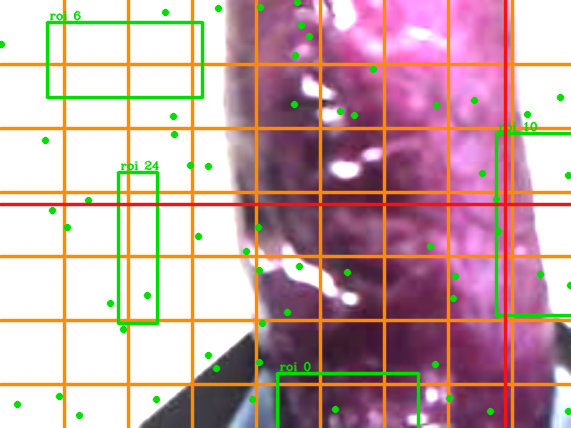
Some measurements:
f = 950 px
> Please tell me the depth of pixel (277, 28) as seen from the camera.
9.8 cm
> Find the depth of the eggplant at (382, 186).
9.7 cm
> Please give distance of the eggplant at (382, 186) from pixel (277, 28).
2.0 cm
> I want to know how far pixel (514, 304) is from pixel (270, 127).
3.3 cm
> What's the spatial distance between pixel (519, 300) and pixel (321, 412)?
2.5 cm
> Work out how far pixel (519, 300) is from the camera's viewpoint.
10.3 cm
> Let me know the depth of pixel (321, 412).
10.6 cm
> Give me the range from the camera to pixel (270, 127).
10.0 cm
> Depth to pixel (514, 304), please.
10.2 cm
